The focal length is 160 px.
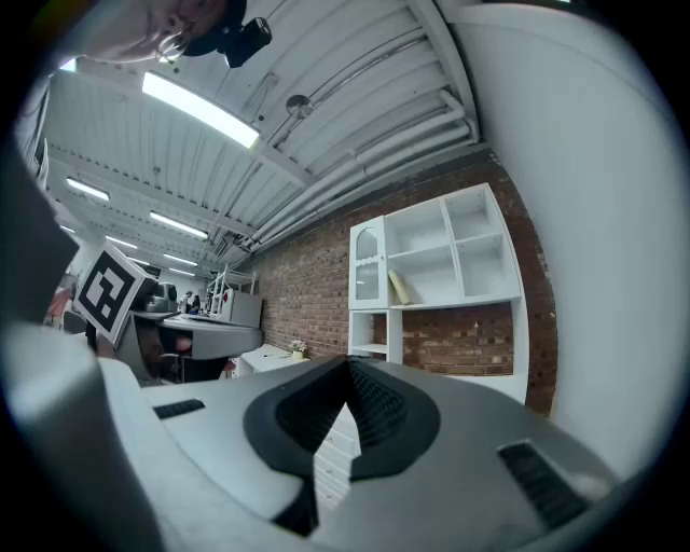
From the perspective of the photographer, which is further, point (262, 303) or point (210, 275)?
point (210, 275)

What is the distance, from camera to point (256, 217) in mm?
2812

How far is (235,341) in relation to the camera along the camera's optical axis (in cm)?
13.2

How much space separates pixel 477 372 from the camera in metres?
0.762

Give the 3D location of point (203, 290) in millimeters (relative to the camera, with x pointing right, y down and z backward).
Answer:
(-4931, 574, -4566)

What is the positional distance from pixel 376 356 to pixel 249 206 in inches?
117.45

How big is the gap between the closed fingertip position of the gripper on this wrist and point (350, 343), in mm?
1028

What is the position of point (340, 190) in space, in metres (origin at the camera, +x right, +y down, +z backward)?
(-0.060, -0.914, -1.658)

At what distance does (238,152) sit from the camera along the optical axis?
1505 mm

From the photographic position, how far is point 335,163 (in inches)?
68.09

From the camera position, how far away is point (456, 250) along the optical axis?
76.8 cm

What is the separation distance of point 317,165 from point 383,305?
5.979ft

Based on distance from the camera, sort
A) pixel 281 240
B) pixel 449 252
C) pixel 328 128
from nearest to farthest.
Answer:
pixel 449 252 < pixel 328 128 < pixel 281 240

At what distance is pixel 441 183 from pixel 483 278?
91.3 cm

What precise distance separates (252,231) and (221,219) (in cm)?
68.8

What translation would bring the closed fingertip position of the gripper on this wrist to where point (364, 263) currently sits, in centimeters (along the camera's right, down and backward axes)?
(14.1, -12.5, -101.4)

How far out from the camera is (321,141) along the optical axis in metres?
1.462

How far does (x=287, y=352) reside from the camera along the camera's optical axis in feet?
6.286

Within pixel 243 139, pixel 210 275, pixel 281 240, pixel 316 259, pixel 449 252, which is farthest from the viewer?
pixel 210 275

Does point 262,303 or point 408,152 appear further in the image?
point 262,303

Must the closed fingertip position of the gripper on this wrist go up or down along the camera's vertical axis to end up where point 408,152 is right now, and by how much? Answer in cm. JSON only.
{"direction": "up", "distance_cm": 109.4}

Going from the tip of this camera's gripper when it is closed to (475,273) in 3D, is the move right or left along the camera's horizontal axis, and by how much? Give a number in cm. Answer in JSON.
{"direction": "right", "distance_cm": 80.9}

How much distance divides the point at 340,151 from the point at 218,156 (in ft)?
5.204

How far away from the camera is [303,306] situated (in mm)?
1954

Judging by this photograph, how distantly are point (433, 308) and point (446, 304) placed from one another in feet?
0.913

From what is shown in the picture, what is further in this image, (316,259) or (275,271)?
(275,271)

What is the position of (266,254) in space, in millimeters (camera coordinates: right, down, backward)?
(-1627, -394, -3156)
